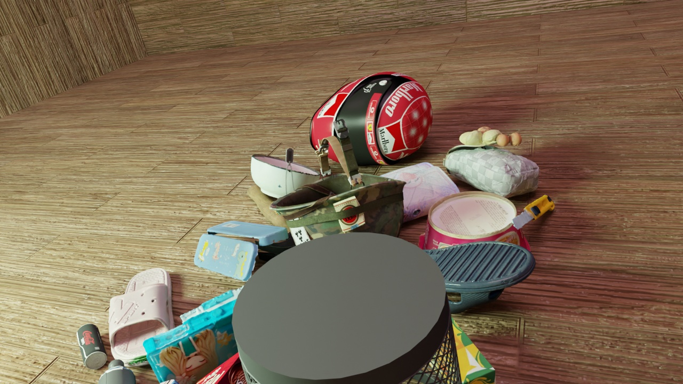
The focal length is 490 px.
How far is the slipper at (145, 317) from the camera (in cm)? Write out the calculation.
Edges: (141, 271), (141, 366)
Actual size across the line of sight ≈ 15.2 cm
Apparent size = 366 − 271 = 95 px
Depth = focal length × actual size / apparent size = 490 × 15.2 / 95 = 78.4 cm
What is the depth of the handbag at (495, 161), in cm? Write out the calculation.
Edges: (443, 165), (537, 165)
Actual size across the line of sight ≈ 18.2 cm
Apparent size = 537 − 443 = 94 px
Depth = focal length × actual size / apparent size = 490 × 18.2 / 94 = 94.9 cm
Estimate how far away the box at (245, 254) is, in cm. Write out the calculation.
Edges: (199, 238), (288, 238)
Actual size across the line of sight ≈ 15.5 cm
Apparent size = 288 − 199 = 89 px
Depth = focal length × actual size / apparent size = 490 × 15.5 / 89 = 85.3 cm
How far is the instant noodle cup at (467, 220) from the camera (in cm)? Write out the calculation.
Edges: (419, 244), (529, 245)
Actual size across the line of sight ≈ 18.0 cm
Apparent size = √((529 − 419)² + (245 − 244)²) = 110 px
Depth = focal length × actual size / apparent size = 490 × 18.0 / 110 = 80.2 cm
